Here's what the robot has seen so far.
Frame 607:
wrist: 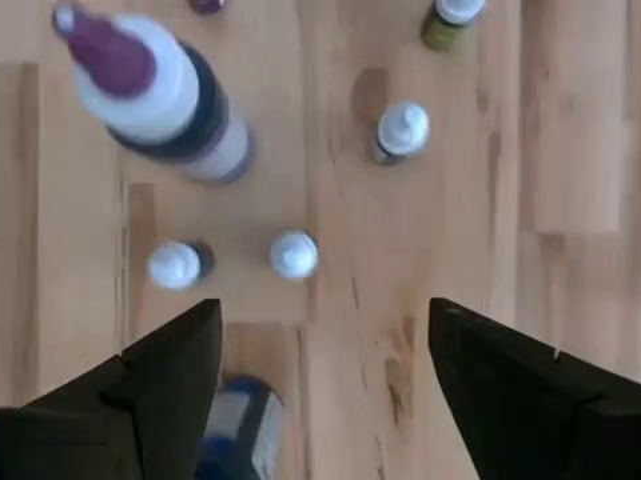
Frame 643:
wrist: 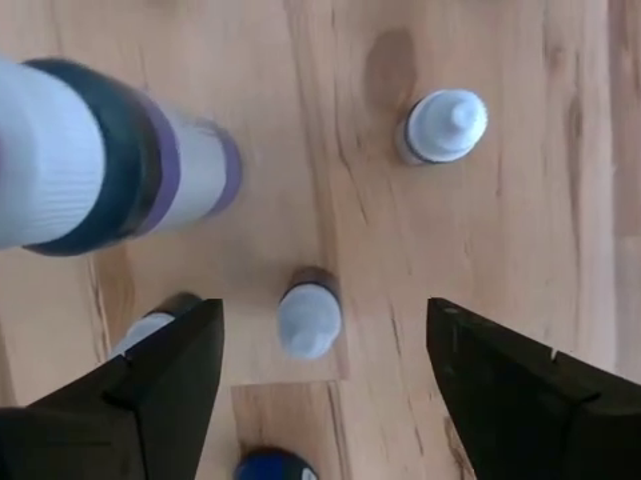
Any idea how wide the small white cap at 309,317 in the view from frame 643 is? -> approx. 0.7 in
